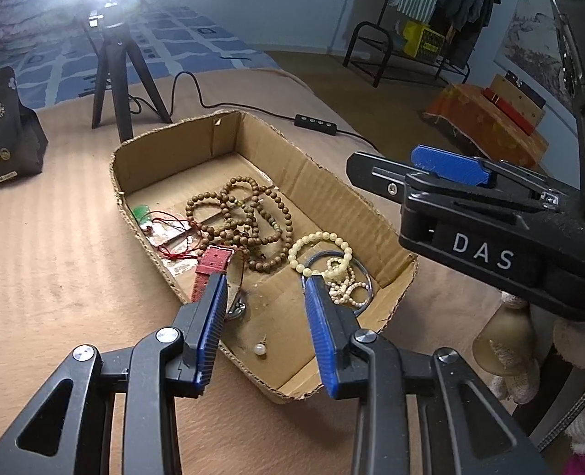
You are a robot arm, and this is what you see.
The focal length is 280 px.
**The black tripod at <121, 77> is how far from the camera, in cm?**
Approx. 23.0 cm

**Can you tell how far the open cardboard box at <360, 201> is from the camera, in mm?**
Approx. 258 mm

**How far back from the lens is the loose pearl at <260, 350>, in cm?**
Approx. 20.8 cm

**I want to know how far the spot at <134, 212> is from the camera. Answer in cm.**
Approx. 24.2 cm

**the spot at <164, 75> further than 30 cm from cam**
Yes

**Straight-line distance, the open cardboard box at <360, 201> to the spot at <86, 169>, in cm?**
Approx. 31.4 cm

